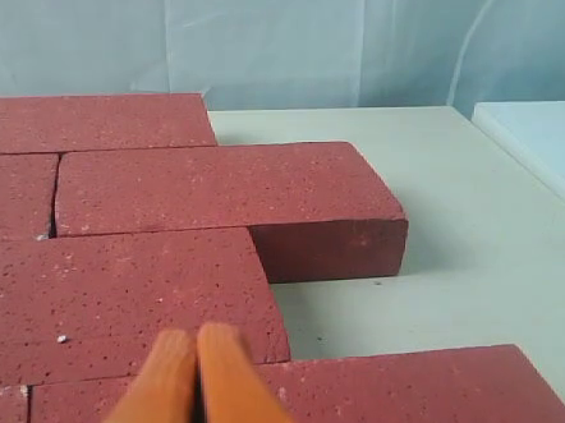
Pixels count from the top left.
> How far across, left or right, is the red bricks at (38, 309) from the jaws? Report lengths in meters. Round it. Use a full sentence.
Seen from the wrist camera, the red bricks at (38, 309) is offset from the fingertips by 0.08 m left.
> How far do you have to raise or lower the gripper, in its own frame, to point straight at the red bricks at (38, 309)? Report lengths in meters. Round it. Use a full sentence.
The up/down move of the end effector in its own frame that lines it up with the red bricks at (38, 309) is 0.10 m down.
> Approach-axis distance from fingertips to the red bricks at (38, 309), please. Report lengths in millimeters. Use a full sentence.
The remaining forward travel before the fingers are even with the red bricks at (38, 309) is 193 mm.
